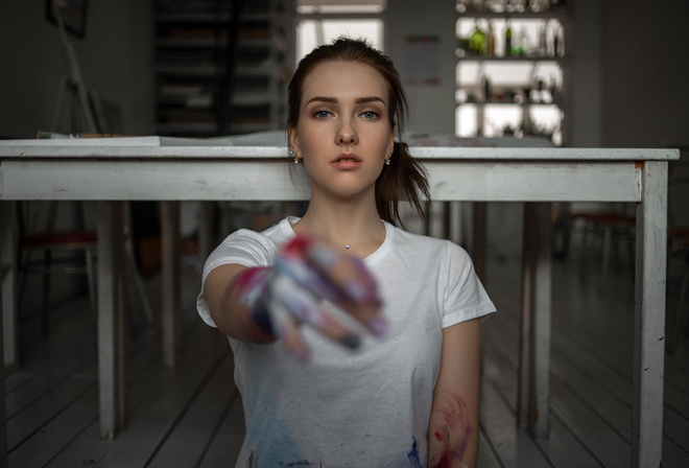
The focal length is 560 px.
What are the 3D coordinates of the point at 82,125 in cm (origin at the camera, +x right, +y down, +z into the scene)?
(-122, -51, 260)

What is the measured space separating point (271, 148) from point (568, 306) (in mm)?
2428

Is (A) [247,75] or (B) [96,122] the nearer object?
(B) [96,122]

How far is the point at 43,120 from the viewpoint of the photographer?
2793 mm

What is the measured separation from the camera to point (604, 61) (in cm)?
545

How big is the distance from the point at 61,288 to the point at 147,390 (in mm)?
1636

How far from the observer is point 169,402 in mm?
1561

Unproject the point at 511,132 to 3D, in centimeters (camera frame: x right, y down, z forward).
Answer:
(149, -91, 498)

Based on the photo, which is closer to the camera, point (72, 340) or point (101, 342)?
point (101, 342)

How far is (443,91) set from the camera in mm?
5469

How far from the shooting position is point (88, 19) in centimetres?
329

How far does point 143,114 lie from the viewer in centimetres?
430

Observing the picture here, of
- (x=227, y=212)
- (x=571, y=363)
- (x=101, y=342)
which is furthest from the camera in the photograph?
(x=227, y=212)

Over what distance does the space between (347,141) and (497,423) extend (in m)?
0.98

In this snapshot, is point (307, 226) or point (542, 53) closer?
point (307, 226)

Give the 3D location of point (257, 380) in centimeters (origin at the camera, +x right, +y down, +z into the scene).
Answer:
(-12, 21, 79)

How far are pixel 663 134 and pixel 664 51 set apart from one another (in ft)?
1.99

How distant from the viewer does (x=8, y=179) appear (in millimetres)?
923

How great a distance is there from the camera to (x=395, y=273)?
810 mm

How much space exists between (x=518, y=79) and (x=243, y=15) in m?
2.86

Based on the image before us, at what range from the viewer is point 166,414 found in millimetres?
1479

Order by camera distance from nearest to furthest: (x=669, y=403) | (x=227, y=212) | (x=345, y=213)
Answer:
(x=345, y=213), (x=669, y=403), (x=227, y=212)

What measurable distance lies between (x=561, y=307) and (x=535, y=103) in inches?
122
